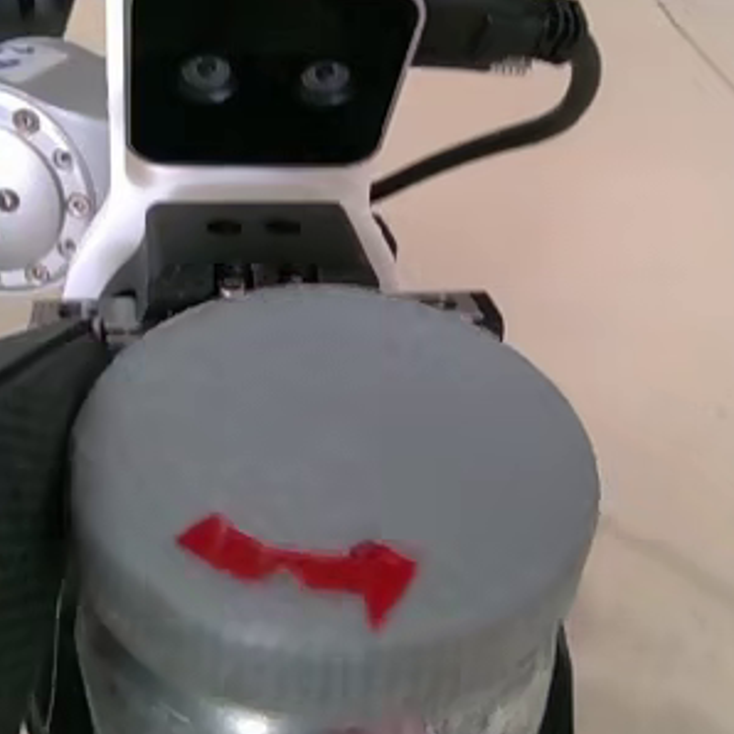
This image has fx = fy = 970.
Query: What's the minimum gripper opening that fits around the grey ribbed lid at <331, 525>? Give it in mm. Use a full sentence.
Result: To grasp the grey ribbed lid at <331, 525>, the gripper must open about 43 mm.
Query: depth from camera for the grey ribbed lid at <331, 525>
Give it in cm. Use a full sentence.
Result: The depth of the grey ribbed lid at <331, 525> is 7.6 cm.
